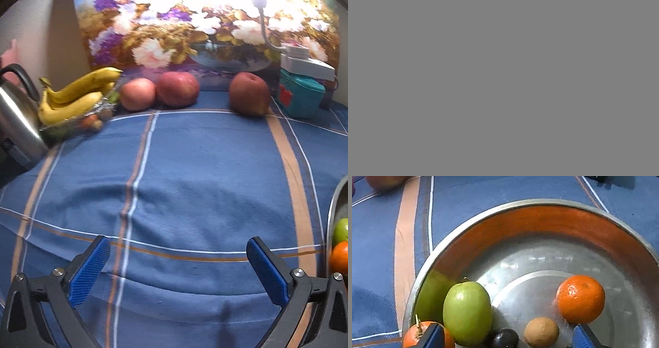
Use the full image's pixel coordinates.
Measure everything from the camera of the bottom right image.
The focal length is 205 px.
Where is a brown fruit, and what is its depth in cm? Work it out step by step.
Location: (541, 332)
Endpoints: (529, 345), (554, 320)
Apparent size = √((554 − 529)² + (345 − 320)²) = 35 px
True size ≈ 2.7 cm
Distance = focal length × true size / apparent size = 205 × 2.7 / 35 = 15.8 cm
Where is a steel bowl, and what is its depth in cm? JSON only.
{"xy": [541, 207], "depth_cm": 18.6}
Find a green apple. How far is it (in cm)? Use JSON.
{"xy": [467, 313], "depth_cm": 14.3}
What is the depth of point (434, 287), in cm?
16.7
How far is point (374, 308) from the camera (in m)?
0.184
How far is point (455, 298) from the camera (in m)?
0.149
